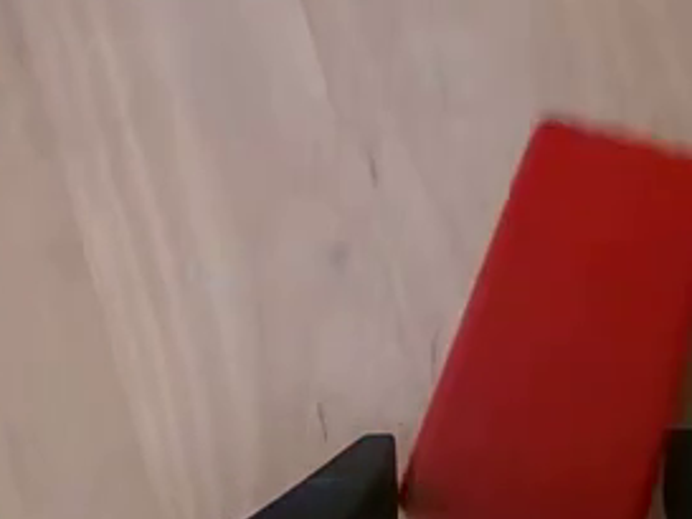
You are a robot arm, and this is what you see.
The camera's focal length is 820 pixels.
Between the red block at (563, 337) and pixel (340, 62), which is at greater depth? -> pixel (340, 62)
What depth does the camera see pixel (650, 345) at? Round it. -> roughly 10 cm
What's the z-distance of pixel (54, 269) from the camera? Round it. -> roughly 14 cm
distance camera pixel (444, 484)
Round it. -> roughly 10 cm
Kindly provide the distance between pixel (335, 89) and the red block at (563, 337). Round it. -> roughly 5 cm
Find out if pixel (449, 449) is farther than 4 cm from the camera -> yes
